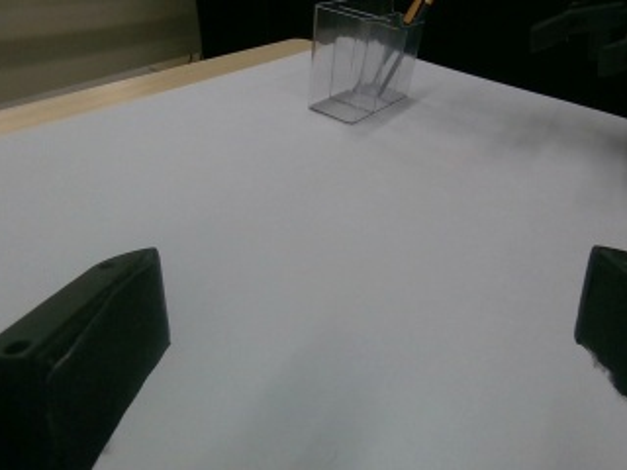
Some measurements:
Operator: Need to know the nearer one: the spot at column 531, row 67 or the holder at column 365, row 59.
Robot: The holder at column 365, row 59.
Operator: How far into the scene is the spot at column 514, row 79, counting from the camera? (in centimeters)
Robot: 78.1cm.
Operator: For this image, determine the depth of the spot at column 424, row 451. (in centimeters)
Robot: 18.1cm.
